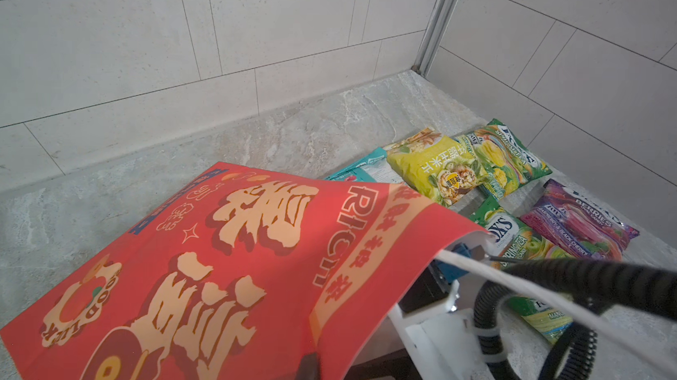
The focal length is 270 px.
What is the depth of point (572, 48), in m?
0.52
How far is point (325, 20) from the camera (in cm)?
50.3
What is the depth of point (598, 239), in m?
0.40
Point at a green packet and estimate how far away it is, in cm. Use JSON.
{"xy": [513, 166], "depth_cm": 49.0}
